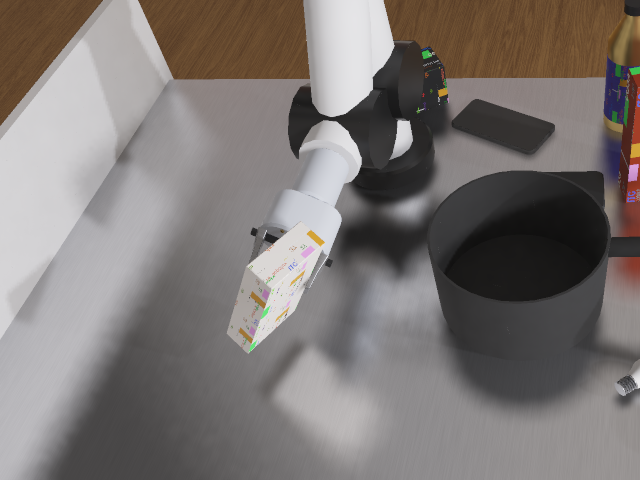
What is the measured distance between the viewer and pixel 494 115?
3.730ft

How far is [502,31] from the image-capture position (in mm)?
2864

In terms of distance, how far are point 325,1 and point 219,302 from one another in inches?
16.60

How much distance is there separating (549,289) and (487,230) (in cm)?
11.3

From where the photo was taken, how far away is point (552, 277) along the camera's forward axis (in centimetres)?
92.2

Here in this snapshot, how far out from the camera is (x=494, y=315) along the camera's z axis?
0.803 meters

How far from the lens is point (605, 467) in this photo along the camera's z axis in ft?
2.488

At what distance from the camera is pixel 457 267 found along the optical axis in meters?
0.965

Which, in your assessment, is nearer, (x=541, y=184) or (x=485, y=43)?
(x=541, y=184)

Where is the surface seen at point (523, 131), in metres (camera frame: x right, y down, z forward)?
(0.300, -0.160, 1.099)

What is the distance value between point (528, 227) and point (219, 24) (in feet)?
8.876

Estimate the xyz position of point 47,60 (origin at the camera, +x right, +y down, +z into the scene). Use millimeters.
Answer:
(-1290, -850, 3529)

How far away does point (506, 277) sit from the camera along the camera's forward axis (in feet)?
3.075

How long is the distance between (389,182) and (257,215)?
20.5 cm

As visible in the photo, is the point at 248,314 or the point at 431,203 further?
the point at 431,203

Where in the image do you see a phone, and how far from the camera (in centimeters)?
[503, 126], 111.6 centimeters

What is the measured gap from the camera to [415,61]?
1008mm

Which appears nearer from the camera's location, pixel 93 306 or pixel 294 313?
pixel 294 313
